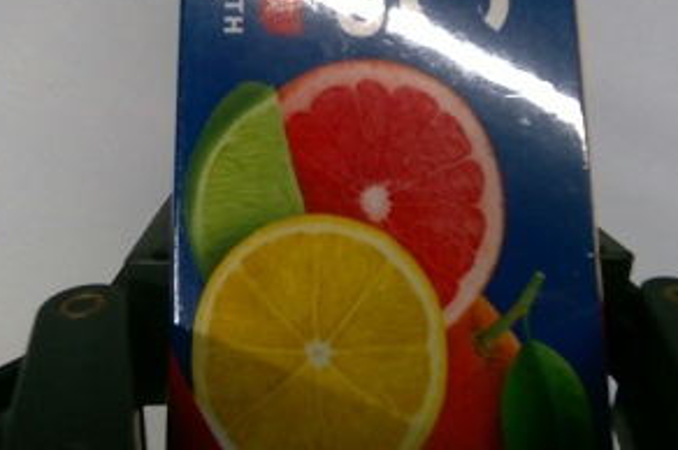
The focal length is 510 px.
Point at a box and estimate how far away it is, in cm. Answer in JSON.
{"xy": [386, 293], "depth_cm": 5.7}
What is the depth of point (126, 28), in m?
0.173
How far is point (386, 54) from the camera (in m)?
0.062
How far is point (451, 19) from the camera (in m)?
0.062
